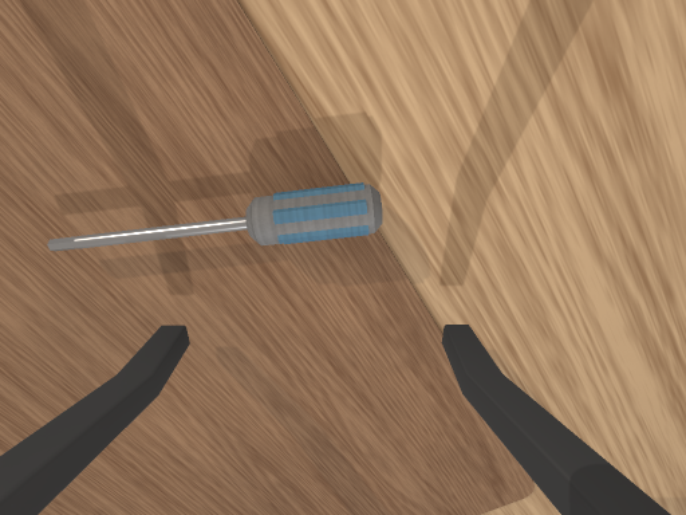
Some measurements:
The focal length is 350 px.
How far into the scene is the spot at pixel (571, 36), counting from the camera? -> 109 mm
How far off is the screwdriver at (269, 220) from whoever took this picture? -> 113 mm
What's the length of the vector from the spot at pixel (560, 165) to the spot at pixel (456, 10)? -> 63 mm
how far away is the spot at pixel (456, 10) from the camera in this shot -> 106 mm
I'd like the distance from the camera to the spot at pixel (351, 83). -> 114 mm
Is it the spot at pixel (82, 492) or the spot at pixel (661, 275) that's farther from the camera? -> the spot at pixel (82, 492)
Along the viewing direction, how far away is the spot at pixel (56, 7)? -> 104 mm
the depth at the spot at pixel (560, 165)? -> 125 mm
